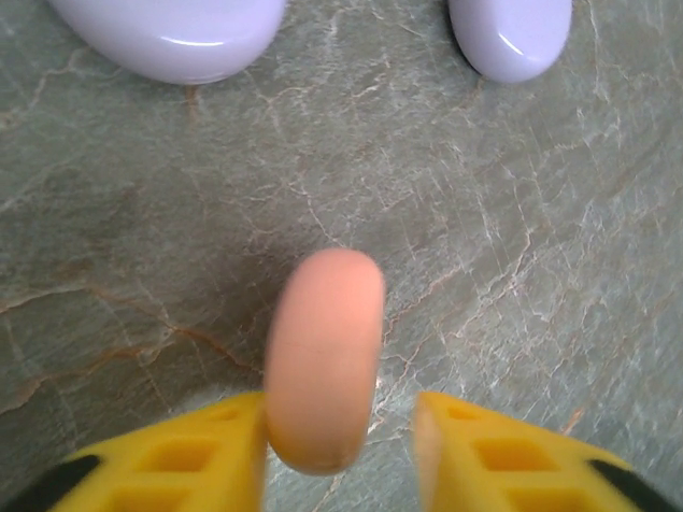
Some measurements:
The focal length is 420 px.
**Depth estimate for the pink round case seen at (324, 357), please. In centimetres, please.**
I'd estimate 7.5 centimetres.

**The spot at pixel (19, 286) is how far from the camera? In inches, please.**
Looks like 3.2 inches.

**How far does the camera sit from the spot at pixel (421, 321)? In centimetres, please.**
It's about 14.2 centimetres away.

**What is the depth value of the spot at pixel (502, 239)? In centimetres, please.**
It's about 16.3 centimetres away.

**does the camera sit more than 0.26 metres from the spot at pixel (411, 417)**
no

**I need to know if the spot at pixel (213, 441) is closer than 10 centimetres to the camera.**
yes

